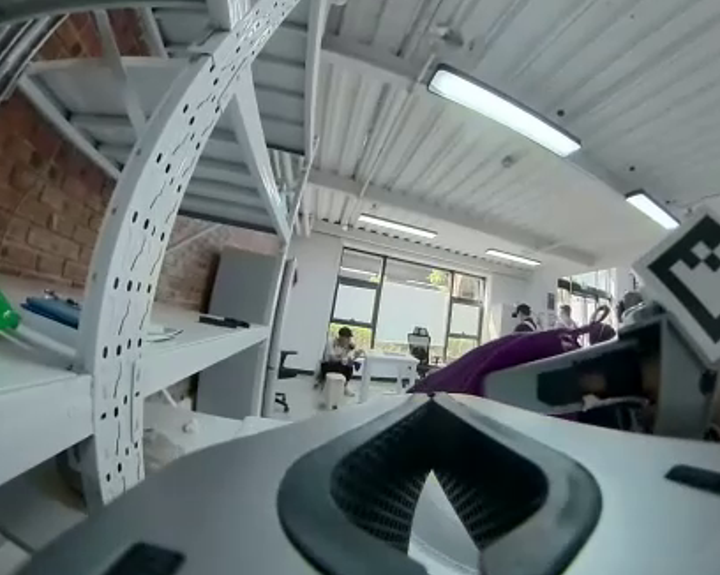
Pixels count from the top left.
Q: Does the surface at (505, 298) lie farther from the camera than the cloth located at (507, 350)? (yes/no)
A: Yes.
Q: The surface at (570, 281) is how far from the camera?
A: ~344.9 cm.
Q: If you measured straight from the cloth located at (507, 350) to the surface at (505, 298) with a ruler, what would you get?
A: ~439.6 cm.
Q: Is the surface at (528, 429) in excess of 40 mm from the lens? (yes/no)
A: Yes.
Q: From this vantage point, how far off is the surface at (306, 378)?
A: ~461.8 cm.
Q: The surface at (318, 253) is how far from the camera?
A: ~481.2 cm.
